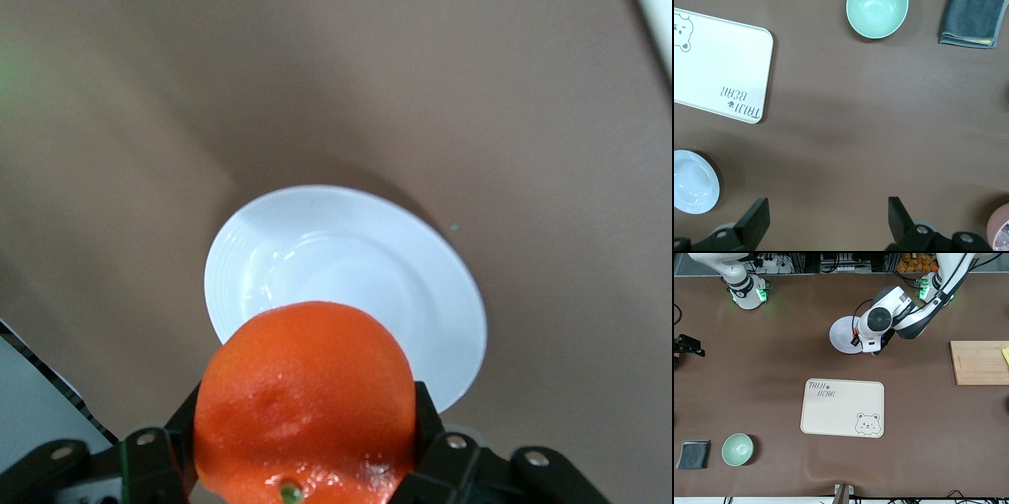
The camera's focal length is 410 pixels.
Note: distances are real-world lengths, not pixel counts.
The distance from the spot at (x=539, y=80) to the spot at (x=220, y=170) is twenty-two centimetres.
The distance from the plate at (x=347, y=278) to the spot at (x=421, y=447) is twenty centimetres.
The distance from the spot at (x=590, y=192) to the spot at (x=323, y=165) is seventeen centimetres.
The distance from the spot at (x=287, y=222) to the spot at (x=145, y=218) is fifteen centimetres.
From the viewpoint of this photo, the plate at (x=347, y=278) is thirty-one centimetres away.
